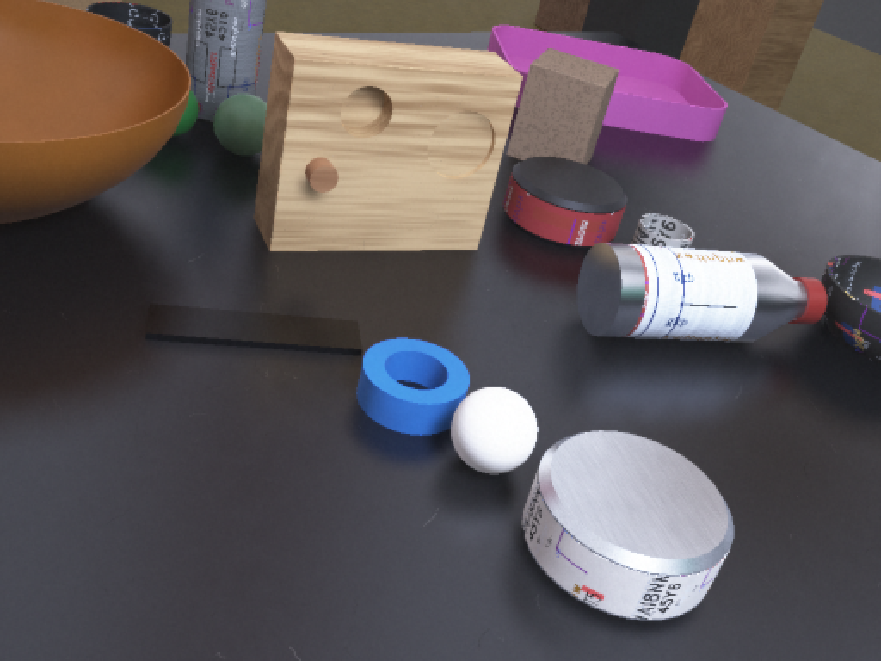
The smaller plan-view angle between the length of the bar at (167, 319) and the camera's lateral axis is 10°.
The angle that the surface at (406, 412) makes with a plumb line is 0°.
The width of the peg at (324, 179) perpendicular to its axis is 1.7 cm.
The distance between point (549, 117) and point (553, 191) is 13.2 cm.
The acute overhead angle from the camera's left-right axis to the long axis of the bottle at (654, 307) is 14°.
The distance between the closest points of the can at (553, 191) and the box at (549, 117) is 5.2 cm.
